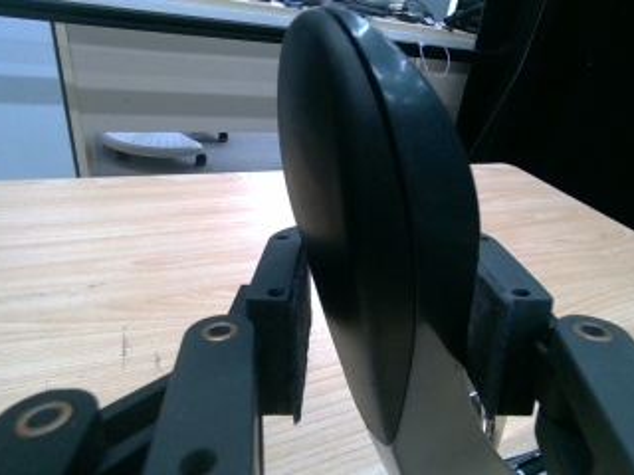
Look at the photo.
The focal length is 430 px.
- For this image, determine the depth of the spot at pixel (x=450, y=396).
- 0.3ft.
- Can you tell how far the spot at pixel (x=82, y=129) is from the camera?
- 4.4ft.
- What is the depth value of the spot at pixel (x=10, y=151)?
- 4.1ft.
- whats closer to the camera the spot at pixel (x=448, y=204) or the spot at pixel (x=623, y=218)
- The spot at pixel (x=448, y=204).
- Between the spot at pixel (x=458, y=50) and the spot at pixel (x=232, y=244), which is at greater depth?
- The spot at pixel (x=458, y=50).
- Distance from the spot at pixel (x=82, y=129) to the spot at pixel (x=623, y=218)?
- 5.6ft.
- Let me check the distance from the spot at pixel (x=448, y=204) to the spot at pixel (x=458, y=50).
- 4.7ft.
